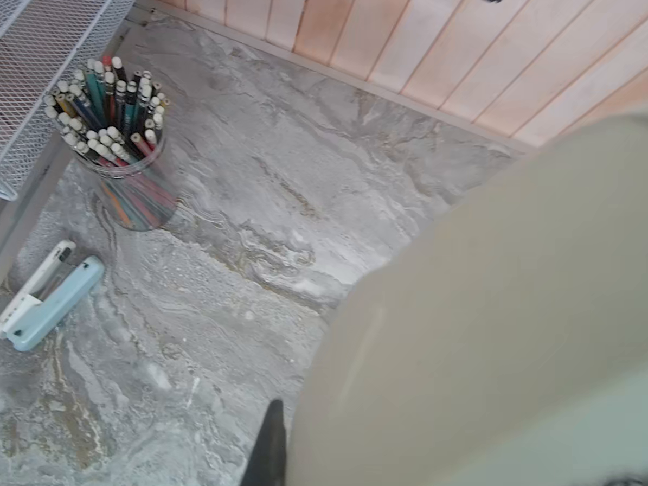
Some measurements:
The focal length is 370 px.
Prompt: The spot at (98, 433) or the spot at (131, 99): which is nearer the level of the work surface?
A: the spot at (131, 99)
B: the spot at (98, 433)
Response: B

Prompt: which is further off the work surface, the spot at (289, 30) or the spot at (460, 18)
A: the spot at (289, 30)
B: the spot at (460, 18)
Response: B

